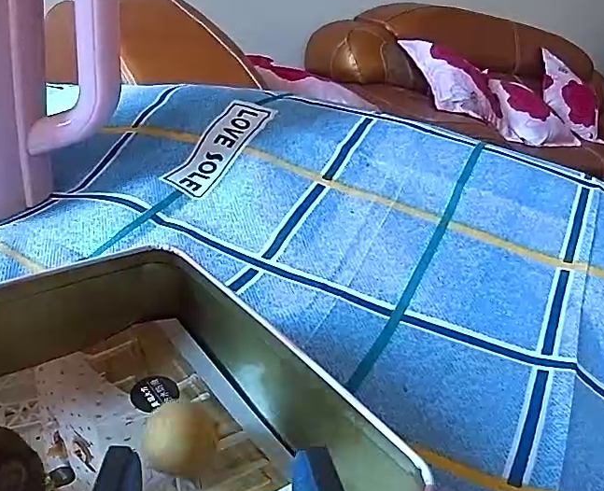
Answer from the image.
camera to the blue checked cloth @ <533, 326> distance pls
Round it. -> 27 centimeters.
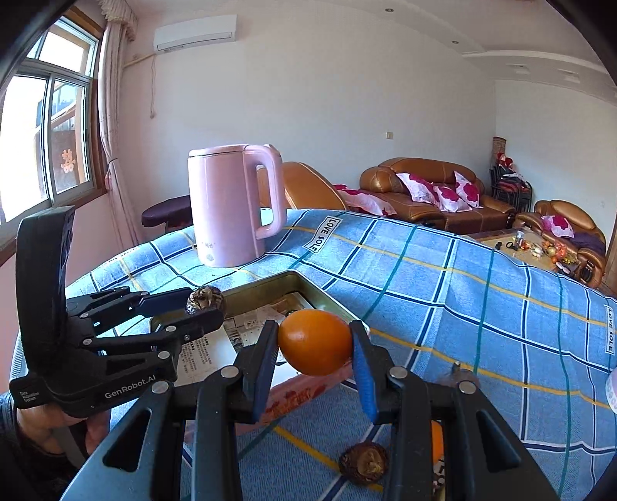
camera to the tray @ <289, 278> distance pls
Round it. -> 32 centimeters.
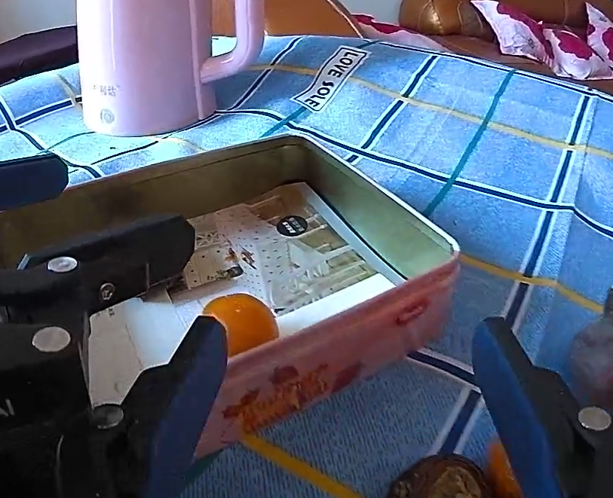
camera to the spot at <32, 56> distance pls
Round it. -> 141 centimeters.
